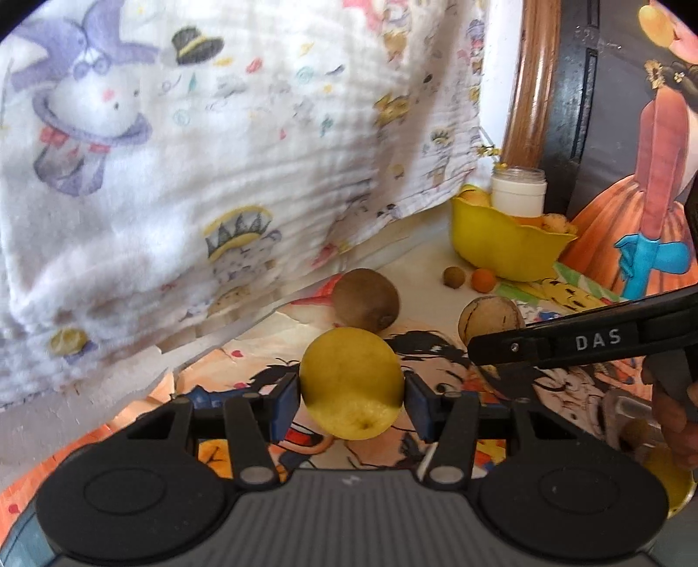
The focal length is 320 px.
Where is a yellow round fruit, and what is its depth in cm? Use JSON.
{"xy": [352, 380], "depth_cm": 13.6}
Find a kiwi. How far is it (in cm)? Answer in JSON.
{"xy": [364, 298], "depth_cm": 26.6}
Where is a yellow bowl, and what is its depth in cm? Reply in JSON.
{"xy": [485, 237], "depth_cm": 40.0}
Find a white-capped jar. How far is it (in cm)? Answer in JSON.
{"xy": [517, 188], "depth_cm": 37.6}
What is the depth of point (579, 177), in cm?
61.1
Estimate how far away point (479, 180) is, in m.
0.475
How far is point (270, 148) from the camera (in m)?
0.115
